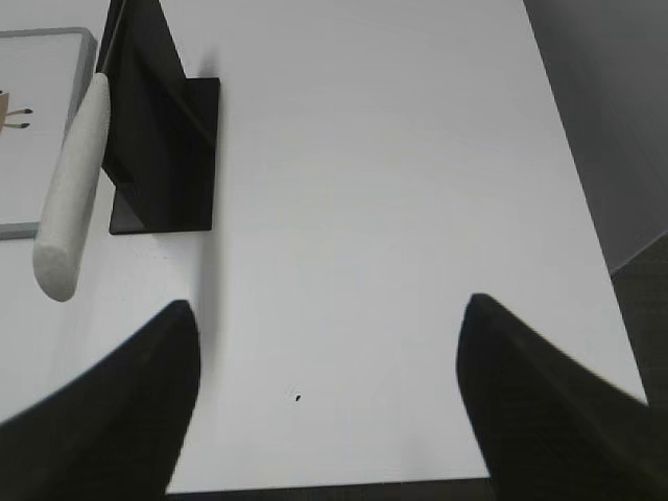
To line the gripper up with the handle at x=70, y=197, it needs to move 123 millimetres left.
